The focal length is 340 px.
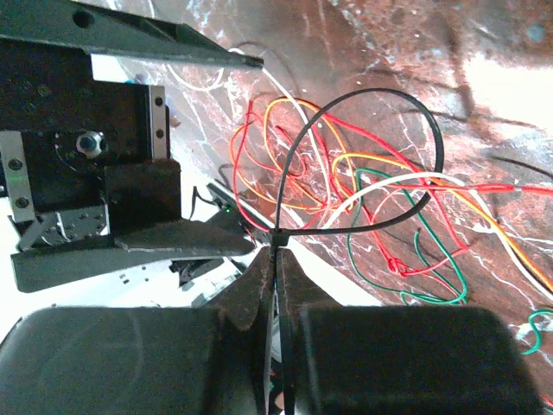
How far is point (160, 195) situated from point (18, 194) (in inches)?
2.94

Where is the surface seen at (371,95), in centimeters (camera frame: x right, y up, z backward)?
(4.6, 5.7, -16.8)

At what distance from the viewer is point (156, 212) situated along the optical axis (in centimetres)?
22.3

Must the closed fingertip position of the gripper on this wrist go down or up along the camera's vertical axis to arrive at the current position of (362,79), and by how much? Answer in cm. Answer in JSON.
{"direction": "up", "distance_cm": 8.2}

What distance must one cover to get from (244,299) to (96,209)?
0.15 meters

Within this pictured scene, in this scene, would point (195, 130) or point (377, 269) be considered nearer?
point (377, 269)

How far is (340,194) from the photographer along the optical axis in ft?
0.85

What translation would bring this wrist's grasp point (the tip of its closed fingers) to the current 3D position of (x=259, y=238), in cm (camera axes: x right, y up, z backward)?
(-2.3, -2.4, -35.9)

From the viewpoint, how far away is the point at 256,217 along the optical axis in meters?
0.53

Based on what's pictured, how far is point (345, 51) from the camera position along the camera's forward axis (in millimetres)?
163

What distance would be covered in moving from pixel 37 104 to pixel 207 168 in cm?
41.7

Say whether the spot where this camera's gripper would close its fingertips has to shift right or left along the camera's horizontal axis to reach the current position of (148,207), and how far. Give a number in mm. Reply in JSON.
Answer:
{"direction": "left", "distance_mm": 78}

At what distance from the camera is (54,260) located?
17.0 centimetres

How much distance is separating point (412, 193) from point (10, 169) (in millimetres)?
211

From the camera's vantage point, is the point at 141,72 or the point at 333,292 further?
the point at 141,72

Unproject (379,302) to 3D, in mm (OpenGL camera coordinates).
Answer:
(102, -93, -343)

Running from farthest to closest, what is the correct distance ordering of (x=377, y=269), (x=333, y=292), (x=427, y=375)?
(x=333, y=292)
(x=377, y=269)
(x=427, y=375)

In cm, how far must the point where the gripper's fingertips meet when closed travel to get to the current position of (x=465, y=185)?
9.7

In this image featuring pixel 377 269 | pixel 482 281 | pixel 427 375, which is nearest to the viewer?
pixel 427 375

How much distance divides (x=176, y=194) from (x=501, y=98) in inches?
7.37

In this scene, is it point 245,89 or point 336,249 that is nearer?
point 245,89

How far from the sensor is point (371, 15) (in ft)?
0.46

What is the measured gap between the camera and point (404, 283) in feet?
0.89

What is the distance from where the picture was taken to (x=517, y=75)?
0.11 metres

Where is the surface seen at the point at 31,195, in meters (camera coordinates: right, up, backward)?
(-0.133, 0.008, -0.180)

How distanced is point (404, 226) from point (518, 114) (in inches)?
4.33

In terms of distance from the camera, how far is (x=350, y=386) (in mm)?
29
